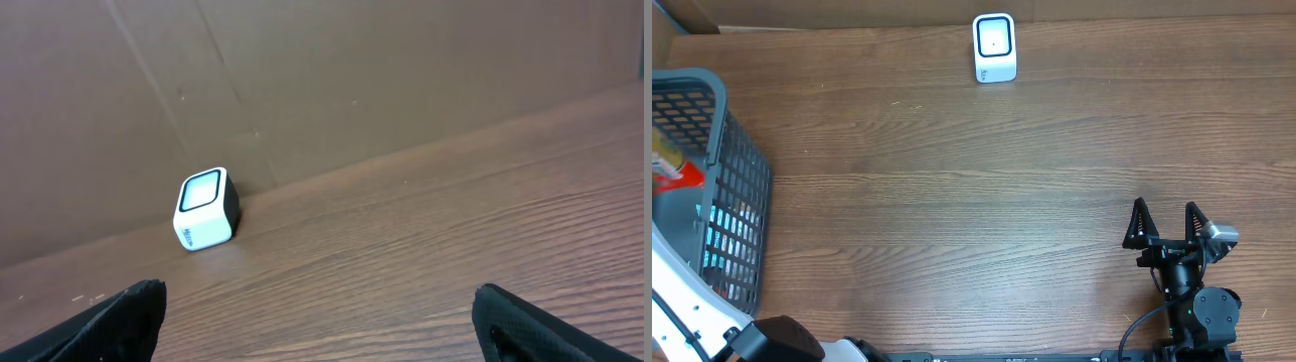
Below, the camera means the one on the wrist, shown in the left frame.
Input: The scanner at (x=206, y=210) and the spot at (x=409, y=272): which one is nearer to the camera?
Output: spot at (x=409, y=272)
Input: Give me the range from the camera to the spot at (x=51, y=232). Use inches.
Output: 29.6
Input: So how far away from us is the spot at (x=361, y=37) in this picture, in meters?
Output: 0.541
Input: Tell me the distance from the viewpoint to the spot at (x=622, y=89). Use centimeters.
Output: 54.6
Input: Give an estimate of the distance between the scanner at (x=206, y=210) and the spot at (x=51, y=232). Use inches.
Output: 20.0
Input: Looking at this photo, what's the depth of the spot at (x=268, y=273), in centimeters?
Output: 42.5
